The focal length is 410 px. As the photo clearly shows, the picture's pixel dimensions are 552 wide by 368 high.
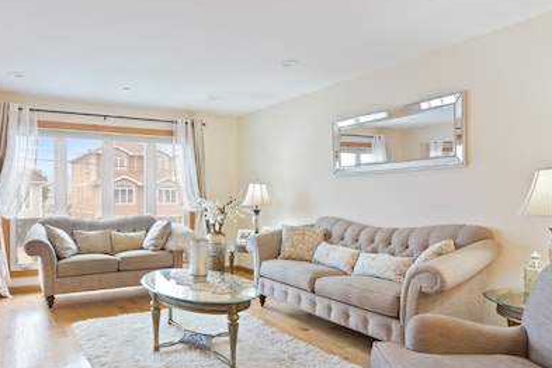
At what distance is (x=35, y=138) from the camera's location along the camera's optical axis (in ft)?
15.6

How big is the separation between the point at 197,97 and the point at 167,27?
7.21 feet

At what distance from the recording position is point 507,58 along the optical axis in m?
3.44

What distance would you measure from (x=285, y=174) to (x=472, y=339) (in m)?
3.81

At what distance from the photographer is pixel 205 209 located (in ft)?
18.9

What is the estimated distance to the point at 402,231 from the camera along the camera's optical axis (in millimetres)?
3910

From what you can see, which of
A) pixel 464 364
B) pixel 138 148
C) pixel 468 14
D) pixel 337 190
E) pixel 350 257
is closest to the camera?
pixel 464 364

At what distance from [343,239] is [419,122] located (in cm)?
134

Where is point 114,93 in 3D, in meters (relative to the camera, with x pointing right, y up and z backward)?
(-2.00, 1.11, -4.81)

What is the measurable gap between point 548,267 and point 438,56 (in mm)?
2356

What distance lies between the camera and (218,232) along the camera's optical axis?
15.9ft

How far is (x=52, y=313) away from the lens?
3770mm

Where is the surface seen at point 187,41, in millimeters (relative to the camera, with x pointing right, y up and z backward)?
(-747, 1177, -3343)

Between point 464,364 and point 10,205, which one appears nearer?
point 464,364

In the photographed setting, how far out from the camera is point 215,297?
2.72 m

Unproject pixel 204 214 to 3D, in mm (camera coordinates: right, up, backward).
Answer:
(-1068, -446, -5834)

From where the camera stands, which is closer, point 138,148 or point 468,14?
point 468,14

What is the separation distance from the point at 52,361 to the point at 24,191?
276 centimetres

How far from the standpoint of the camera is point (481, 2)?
298 centimetres

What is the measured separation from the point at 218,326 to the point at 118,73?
2.70m

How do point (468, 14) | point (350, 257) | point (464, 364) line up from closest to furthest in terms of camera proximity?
point (464, 364)
point (468, 14)
point (350, 257)

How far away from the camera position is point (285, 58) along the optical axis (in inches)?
154

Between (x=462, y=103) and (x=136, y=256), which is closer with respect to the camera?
(x=462, y=103)
